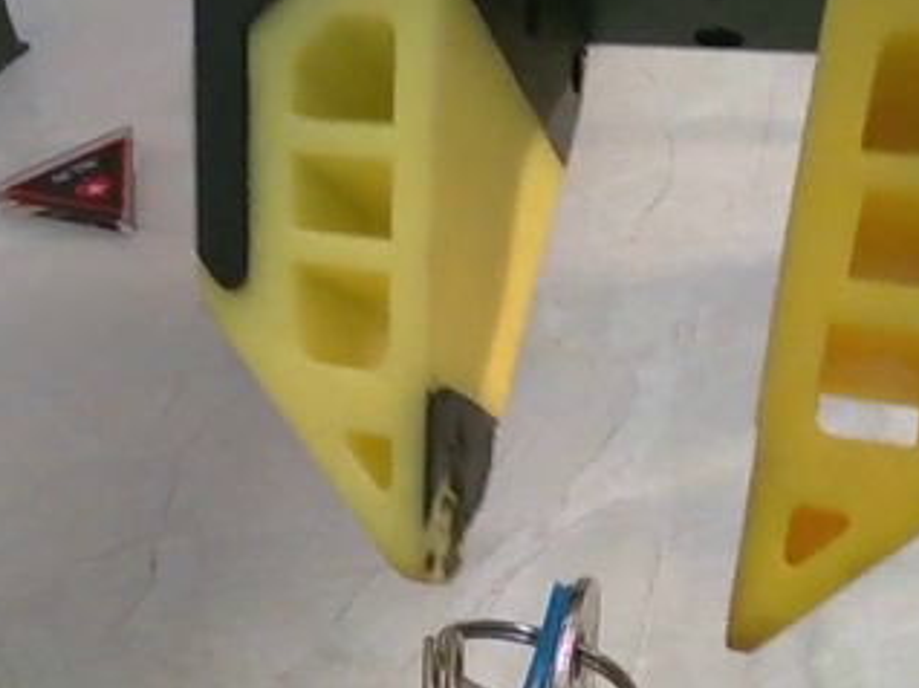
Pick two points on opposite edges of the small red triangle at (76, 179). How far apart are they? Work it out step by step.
Real span ~ 5.5 cm
Edges: (4, 179), (134, 179)
Apparent span = 134 - 4 = 130 px
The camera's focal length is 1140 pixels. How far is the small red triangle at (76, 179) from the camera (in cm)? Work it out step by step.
Depth = focal length * real span / apparent span = 1140 * 5.5 / 130 = 48.2 cm
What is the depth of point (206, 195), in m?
0.114
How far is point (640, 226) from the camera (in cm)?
44.5
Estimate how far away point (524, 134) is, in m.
0.133
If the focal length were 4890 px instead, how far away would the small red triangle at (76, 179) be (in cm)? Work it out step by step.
Depth = focal length * real span / apparent span = 4890 * 5.5 / 130 = 206.9 cm
